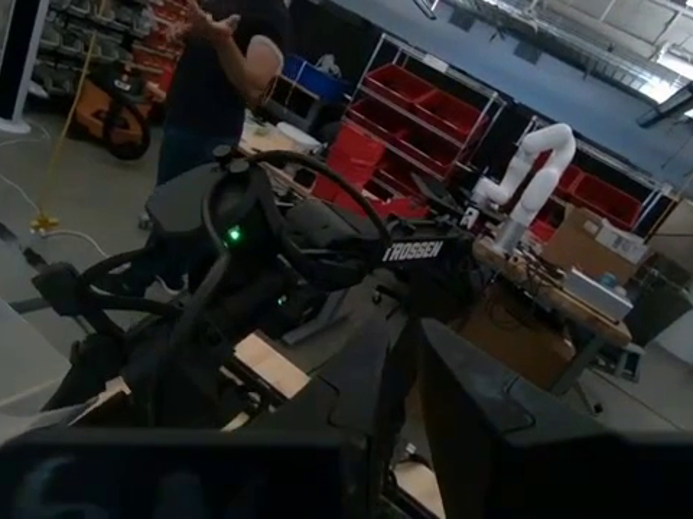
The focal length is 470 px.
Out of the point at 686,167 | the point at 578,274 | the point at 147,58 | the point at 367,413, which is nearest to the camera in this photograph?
the point at 367,413

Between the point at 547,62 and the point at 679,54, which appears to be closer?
the point at 679,54

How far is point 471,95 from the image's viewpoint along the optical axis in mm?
4370

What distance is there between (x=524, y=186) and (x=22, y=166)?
2.881 metres

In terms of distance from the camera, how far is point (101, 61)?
12.006 feet

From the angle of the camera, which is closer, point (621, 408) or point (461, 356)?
point (461, 356)

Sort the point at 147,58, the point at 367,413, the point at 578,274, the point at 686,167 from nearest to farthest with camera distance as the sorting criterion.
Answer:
1. the point at 367,413
2. the point at 578,274
3. the point at 147,58
4. the point at 686,167

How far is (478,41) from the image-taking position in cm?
466.4

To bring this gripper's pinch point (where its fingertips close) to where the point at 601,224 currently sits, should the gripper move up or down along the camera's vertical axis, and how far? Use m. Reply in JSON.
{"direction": "up", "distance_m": 0.206}

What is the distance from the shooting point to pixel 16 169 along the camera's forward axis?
9.267 ft

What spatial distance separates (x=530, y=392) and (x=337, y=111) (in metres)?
4.637

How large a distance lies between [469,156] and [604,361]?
2.066 m

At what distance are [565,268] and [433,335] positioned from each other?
250.1 cm

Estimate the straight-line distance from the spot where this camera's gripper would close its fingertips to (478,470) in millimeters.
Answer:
42

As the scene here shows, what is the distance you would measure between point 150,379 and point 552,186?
2046 millimetres

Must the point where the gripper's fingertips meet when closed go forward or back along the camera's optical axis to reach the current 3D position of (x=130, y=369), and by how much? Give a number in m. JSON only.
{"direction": "forward", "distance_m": 0.193}

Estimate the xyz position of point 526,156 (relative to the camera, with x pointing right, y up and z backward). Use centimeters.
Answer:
(80.0, 45.9, -204.8)

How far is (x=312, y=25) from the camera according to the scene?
477.9cm

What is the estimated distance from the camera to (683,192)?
14.464 ft

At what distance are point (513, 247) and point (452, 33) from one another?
3.382 metres

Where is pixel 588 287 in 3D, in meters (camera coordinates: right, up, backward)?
(1.085, -0.127, -2.045)

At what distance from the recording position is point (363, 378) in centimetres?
7.4

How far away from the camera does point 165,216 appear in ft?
0.966

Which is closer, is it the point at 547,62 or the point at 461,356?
the point at 461,356

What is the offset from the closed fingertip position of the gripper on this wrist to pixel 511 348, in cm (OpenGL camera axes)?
(82.0, -42.9, -221.1)

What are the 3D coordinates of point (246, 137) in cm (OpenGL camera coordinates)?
(-54.7, 66.7, -258.6)

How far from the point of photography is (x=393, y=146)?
14.056 ft
